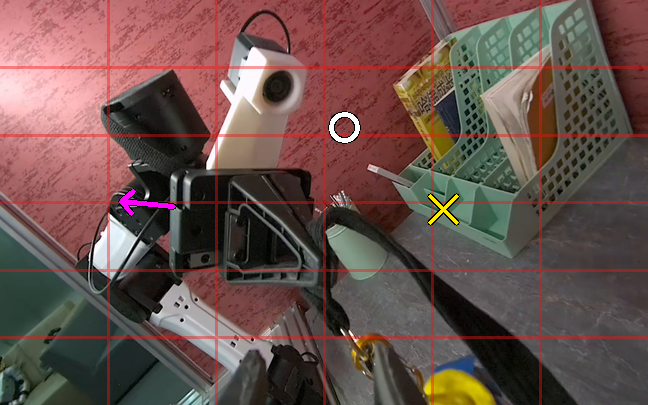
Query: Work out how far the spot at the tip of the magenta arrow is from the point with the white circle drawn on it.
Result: 0.599m
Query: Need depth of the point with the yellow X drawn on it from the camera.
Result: 0.720m
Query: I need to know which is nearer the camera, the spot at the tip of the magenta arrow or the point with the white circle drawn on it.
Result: The spot at the tip of the magenta arrow
